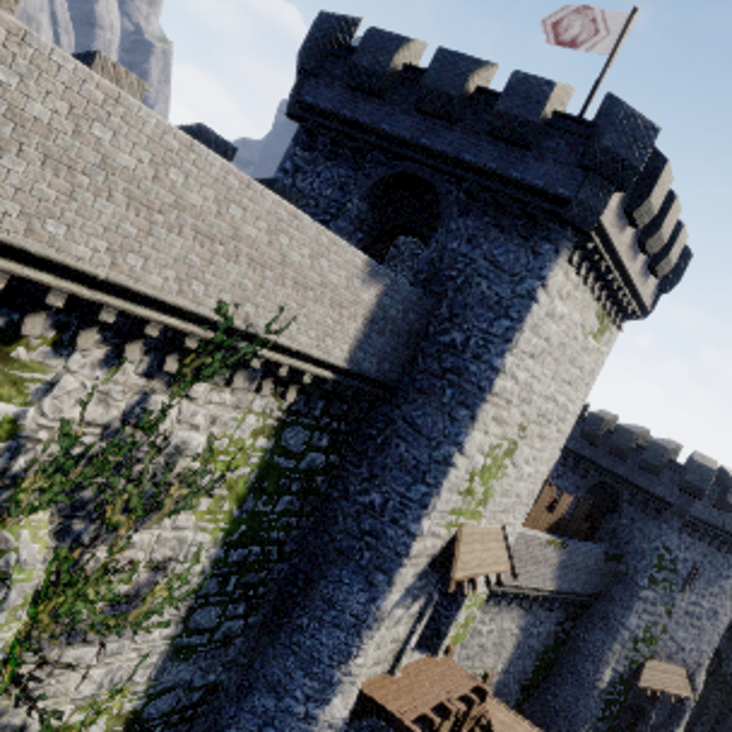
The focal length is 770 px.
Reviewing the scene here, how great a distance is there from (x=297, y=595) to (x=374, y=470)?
4.14 metres

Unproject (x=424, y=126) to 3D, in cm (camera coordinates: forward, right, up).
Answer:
(2209, 178, 685)

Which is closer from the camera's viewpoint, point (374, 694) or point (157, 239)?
point (157, 239)

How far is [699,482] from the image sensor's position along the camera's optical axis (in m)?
39.1

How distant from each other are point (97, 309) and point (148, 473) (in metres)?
3.90

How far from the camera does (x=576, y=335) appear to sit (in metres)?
24.2

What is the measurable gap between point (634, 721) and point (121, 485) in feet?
132

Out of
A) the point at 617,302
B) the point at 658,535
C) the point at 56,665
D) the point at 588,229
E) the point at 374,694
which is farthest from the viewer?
the point at 658,535

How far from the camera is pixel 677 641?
43.1 meters

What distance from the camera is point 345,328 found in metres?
18.2

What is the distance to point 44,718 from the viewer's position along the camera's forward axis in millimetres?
16182

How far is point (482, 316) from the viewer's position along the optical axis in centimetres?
2067

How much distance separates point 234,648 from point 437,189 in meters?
14.0

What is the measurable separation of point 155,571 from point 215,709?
23.2 ft

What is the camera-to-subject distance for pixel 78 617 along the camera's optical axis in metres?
15.4

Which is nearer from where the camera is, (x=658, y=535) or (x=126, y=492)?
(x=126, y=492)

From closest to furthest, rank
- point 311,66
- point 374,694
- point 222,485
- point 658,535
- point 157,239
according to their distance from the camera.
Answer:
point 157,239, point 222,485, point 374,694, point 311,66, point 658,535

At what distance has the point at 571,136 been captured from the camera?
19911mm

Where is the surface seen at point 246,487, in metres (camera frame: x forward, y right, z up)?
(18.73, -2.74, -2.90)

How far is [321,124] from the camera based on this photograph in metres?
23.9

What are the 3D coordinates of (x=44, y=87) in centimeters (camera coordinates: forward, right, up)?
(1046, -405, 356)

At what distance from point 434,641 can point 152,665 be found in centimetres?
1071

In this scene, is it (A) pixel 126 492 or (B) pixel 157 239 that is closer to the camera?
(B) pixel 157 239
